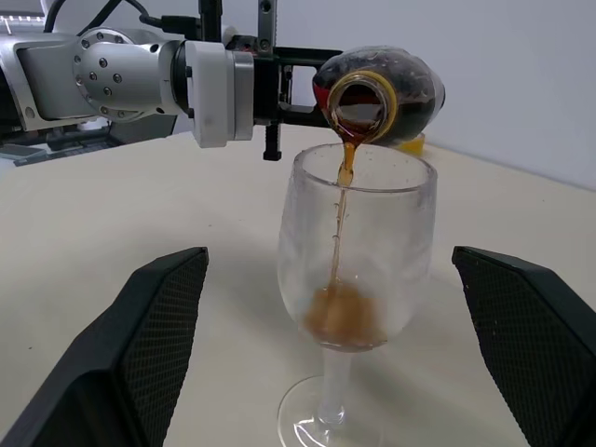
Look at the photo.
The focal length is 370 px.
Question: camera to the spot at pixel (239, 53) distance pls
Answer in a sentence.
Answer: The camera is separated from the spot at pixel (239, 53) by 20.1 centimetres.

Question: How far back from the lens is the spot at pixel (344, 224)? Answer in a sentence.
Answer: The spot at pixel (344, 224) sits 15.8 centimetres from the camera.

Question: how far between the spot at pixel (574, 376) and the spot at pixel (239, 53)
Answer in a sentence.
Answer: The direct distance between the spot at pixel (574, 376) and the spot at pixel (239, 53) works out to 20.0 centimetres.

